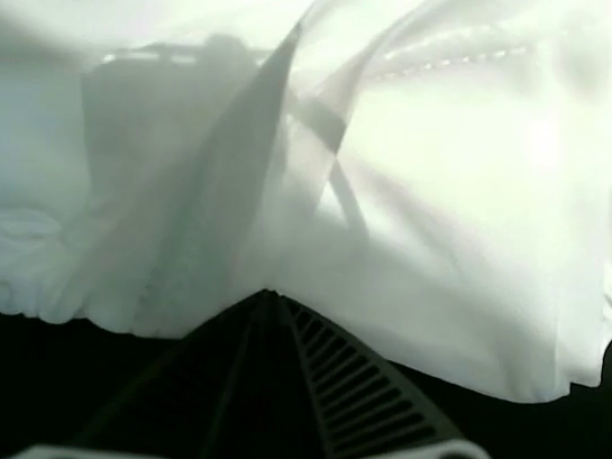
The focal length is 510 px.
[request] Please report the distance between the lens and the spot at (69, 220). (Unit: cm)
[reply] 13.3cm
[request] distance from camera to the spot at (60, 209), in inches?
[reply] 5.2in
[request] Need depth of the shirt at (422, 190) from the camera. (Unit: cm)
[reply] 13.6cm
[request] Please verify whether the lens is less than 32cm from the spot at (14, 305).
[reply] Yes
